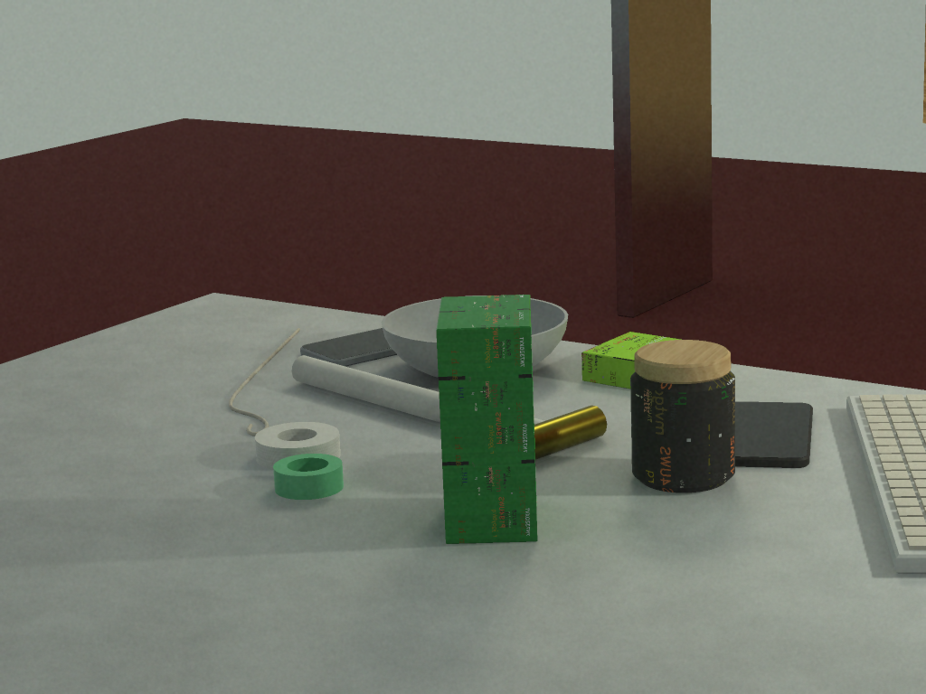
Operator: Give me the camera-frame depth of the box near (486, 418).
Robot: About 1.35 meters.
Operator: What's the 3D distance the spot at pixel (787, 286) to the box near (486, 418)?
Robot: About 3.58 meters.
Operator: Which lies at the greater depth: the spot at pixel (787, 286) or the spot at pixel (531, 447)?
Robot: The spot at pixel (787, 286).
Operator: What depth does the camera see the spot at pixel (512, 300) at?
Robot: About 1.40 meters.
